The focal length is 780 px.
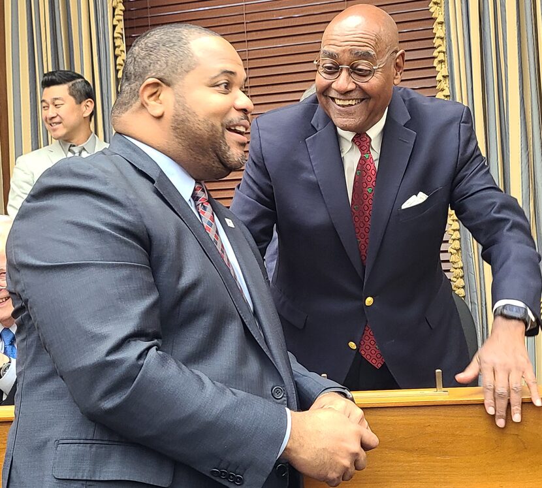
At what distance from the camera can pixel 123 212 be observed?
4.05 ft

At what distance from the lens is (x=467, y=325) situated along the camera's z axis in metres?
2.44

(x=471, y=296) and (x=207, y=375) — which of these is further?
(x=471, y=296)

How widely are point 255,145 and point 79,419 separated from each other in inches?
47.5

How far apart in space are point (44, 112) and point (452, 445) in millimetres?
3141

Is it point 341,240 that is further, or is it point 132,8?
point 132,8

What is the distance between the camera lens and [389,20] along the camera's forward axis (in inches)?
84.8

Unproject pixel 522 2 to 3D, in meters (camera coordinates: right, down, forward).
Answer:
(1.17, -1.13, 3.64)

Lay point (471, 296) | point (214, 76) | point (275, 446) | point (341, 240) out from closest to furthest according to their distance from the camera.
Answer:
point (275, 446) < point (214, 76) < point (341, 240) < point (471, 296)

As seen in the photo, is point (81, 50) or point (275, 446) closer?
point (275, 446)

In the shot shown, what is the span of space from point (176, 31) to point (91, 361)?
2.23 ft

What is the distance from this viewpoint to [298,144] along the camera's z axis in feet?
7.27

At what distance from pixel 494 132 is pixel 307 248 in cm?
186

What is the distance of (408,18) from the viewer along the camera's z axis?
3.87 meters

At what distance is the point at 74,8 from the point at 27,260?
3319 mm

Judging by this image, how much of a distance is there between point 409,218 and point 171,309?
1.04 metres

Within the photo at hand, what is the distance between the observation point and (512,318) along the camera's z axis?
66.7 inches

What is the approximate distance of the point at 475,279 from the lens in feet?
12.1

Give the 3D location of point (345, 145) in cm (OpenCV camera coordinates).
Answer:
(21, -28, 221)

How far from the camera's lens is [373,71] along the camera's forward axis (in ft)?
6.76

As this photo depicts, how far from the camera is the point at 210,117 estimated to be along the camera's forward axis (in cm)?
143

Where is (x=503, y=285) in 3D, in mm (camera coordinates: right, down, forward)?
(532, 95, 1777)

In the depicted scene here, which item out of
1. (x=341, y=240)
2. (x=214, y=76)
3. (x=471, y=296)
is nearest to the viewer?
(x=214, y=76)
